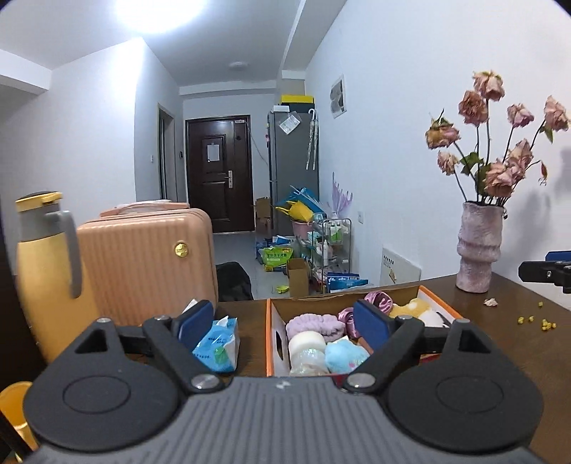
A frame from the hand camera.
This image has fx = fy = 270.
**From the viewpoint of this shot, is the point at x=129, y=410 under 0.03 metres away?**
no

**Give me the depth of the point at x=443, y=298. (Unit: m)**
Looks like 0.571 metres.

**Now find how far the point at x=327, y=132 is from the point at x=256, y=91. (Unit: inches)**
91.3 inches or so.

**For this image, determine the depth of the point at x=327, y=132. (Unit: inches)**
About 100.3 inches from the camera.

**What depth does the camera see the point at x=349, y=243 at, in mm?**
Depth: 2136 millimetres.

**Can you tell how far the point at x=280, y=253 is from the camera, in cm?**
The camera is 280.3 centimetres from the point at x=280, y=253.

